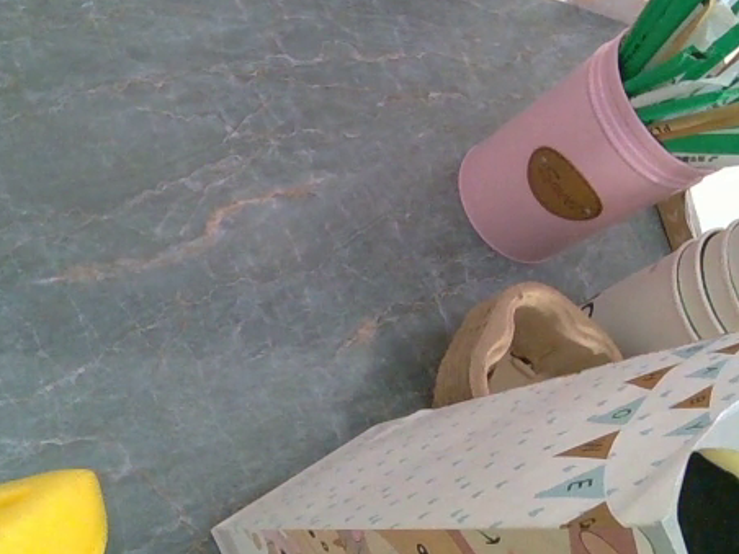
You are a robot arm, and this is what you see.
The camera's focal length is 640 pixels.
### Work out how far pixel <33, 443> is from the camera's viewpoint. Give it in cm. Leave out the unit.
30.1

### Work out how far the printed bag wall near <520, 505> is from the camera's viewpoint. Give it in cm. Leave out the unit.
14.0

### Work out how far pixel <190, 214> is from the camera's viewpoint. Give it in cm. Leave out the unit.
37.4

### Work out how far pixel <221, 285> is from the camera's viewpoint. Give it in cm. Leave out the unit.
36.9

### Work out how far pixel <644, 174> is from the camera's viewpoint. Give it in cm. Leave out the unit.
36.8

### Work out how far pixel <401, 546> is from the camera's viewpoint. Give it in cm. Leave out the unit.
17.0

